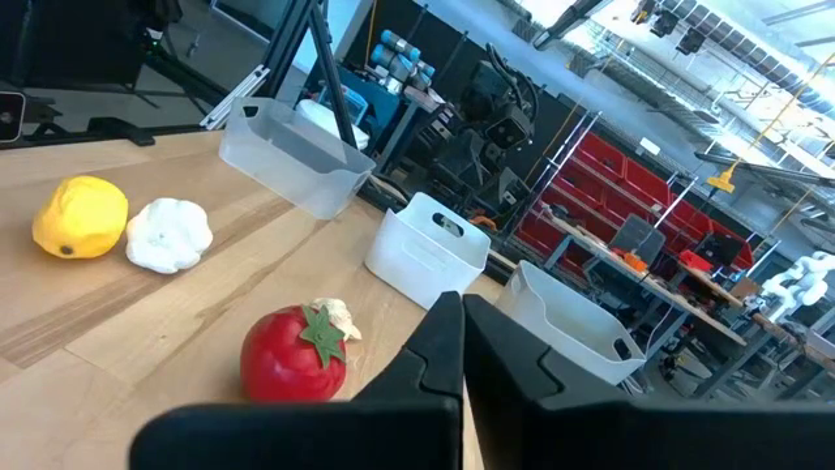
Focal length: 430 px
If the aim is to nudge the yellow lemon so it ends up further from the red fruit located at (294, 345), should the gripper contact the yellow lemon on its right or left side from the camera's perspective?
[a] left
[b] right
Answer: [b]
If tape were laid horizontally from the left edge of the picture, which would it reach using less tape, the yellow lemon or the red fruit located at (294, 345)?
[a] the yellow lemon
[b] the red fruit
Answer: [a]
